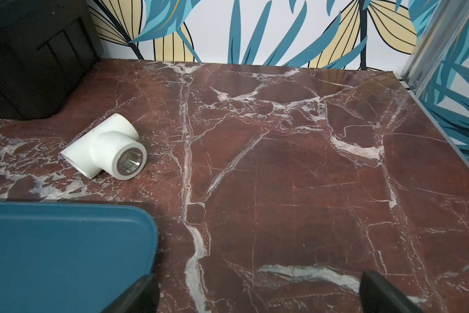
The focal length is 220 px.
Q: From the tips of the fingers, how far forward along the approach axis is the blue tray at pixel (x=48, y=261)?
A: 5.1 centimetres.
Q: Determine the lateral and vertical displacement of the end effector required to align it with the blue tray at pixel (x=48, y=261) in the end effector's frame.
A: Left by 16.1 centimetres, down by 5.1 centimetres.
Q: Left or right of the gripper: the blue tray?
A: Left.
